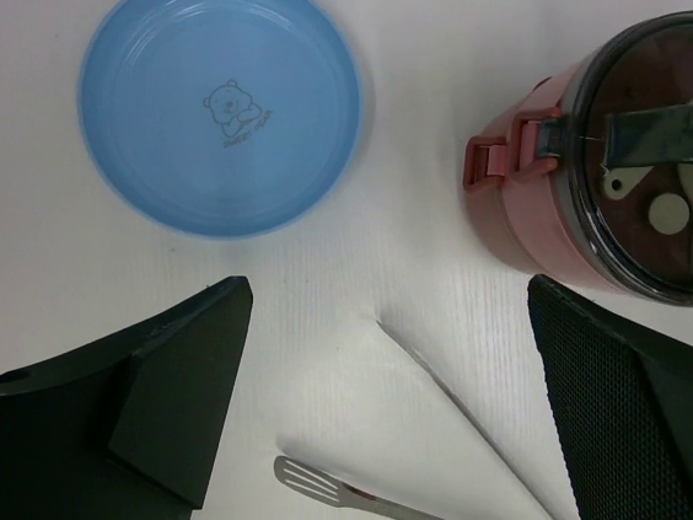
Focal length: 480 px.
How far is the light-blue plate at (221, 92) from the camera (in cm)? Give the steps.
Real span: about 19.4 cm
Opposite edges: (121, 2), (318, 199)
Span in the image = sqrt((318 - 121)^2 + (199 - 2)^2) = 279 px
Depth = focal length * real span / span in the image = 480 * 19.4 / 279 = 33.4 cm
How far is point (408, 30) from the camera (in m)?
0.390
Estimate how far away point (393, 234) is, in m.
0.385
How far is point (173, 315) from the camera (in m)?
0.110
